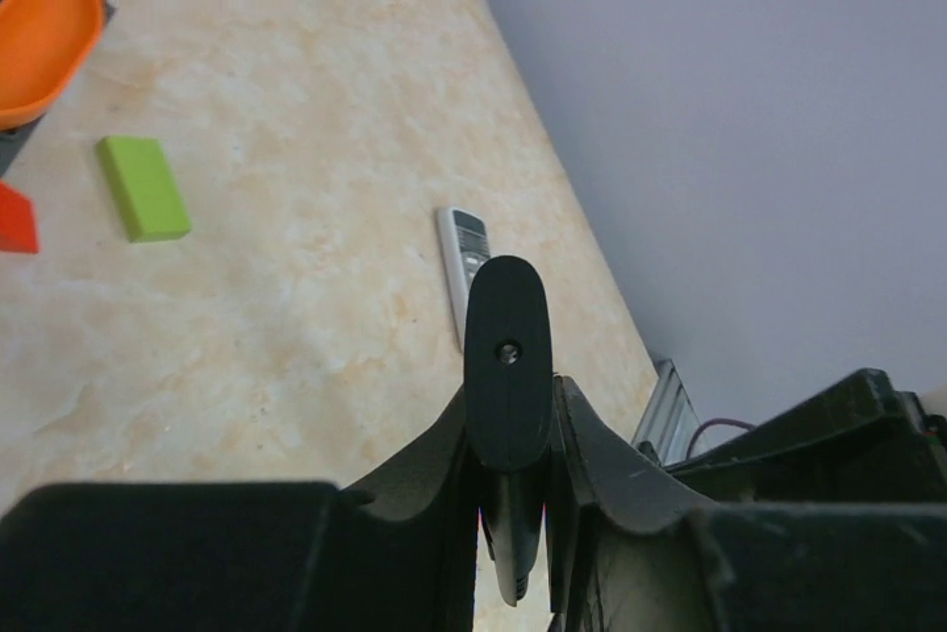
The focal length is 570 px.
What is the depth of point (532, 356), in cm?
9.4
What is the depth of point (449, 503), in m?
0.08
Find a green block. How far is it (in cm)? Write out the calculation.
Position in the image: (133, 161)
Opposite edges: (124, 137), (164, 240)
Apparent size = √((164 - 124)² + (240 - 137)²) = 110 px
Physical size ≈ 5.4 cm
Distance from the camera = focal length × physical size / apparent size = 570 × 5.4 / 110 = 28.0 cm
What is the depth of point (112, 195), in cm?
27.5
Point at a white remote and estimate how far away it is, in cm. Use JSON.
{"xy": [463, 233], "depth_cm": 49.0}
